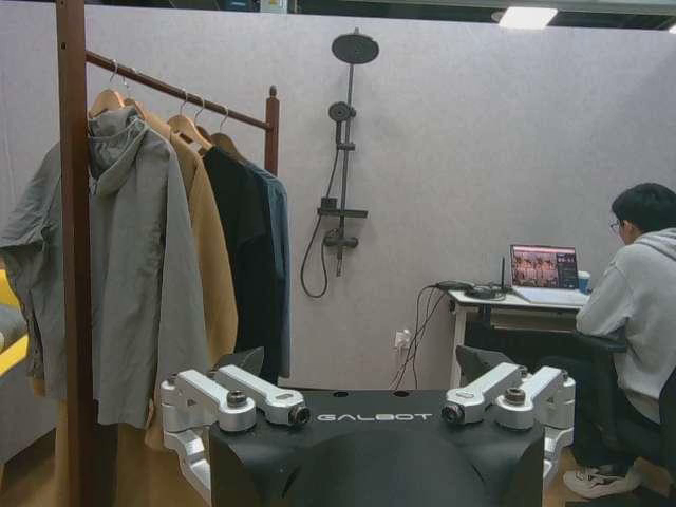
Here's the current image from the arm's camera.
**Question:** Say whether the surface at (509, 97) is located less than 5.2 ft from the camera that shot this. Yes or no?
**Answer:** No

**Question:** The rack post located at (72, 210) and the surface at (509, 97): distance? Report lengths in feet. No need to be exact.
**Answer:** 7

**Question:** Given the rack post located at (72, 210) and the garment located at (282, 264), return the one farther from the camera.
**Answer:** garment

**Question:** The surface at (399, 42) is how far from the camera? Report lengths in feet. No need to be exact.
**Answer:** 7

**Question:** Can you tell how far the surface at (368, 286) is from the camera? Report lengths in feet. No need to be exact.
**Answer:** 8

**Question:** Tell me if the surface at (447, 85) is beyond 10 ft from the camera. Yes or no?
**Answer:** No

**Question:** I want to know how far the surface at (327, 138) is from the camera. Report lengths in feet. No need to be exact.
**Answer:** 8

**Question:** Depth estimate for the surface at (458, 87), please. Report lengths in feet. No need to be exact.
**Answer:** 7

